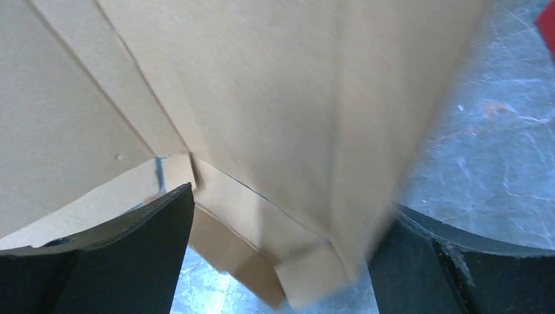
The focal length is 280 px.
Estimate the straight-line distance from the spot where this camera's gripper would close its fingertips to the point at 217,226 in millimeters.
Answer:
80

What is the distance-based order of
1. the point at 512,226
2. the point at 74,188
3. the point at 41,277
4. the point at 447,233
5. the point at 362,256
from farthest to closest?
the point at 74,188 → the point at 512,226 → the point at 362,256 → the point at 447,233 → the point at 41,277

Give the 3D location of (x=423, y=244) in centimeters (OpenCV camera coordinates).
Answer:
(4.2, 2.5, 8.0)

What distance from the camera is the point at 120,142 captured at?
0.208m

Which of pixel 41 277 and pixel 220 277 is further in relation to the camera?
pixel 220 277

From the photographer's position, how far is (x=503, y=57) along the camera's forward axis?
21.4 cm

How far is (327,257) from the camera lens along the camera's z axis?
16.2cm

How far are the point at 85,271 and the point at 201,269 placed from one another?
15.3cm

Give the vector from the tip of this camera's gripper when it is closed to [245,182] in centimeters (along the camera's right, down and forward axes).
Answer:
(-2.0, 0.0, 4.8)

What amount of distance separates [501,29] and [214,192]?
0.260 metres

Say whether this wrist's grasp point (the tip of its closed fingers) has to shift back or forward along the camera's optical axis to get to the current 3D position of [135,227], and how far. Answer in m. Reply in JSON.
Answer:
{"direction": "back", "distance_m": 0.062}

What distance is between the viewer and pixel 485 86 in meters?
0.210

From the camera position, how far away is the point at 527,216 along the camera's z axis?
6.99 inches

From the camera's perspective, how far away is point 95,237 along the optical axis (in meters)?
0.078

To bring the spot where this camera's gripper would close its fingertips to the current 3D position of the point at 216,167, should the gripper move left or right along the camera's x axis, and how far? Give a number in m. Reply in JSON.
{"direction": "left", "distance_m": 0.043}

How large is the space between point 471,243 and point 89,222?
9.63 inches

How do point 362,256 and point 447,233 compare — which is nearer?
point 447,233

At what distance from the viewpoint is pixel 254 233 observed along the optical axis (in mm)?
198

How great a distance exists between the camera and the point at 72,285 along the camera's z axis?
61 millimetres

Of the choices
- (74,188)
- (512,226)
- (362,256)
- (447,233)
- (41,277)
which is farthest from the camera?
(74,188)

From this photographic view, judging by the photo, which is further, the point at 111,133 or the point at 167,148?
the point at 167,148

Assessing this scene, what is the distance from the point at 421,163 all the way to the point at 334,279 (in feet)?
0.341

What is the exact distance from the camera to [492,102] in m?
0.205

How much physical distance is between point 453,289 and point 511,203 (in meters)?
0.160

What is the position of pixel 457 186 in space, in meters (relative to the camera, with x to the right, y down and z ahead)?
(0.123, 0.019, 0.191)

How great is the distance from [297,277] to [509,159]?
163 mm

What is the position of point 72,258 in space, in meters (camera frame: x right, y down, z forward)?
(-0.044, 0.022, 0.061)
